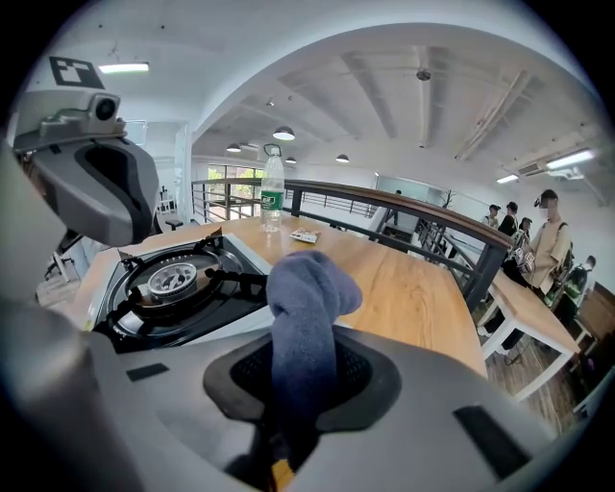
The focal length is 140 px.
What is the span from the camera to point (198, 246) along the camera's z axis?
0.198 metres

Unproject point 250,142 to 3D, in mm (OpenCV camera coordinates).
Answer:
(-2243, -4275, 4670)

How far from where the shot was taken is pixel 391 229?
214.82 inches

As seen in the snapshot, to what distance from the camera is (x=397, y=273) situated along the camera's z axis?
1.319 feet

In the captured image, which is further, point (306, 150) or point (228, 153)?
point (306, 150)

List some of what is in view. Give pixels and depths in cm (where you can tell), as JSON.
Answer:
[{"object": "portable stove", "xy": [168, 288]}, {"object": "cloth", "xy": [310, 288]}, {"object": "small packet", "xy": [304, 236], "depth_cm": 52.1}, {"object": "desk", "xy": [403, 288], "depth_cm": 33.2}, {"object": "bottle", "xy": [273, 197], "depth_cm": 52.0}]

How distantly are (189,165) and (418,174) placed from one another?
278.12 inches

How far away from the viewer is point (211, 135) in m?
3.885

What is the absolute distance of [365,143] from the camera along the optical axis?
468.5cm

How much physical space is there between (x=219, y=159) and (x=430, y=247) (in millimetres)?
7320

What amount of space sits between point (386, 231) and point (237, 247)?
6194 mm

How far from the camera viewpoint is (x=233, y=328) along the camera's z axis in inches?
4.14

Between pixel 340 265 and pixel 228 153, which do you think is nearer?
pixel 340 265

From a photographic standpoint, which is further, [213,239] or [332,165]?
[332,165]

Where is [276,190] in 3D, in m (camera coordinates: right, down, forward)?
(-0.118, -0.230, 0.515)

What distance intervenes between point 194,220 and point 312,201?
4.945 m

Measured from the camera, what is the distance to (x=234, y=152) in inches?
188.14

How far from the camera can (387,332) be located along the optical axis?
0.211 m
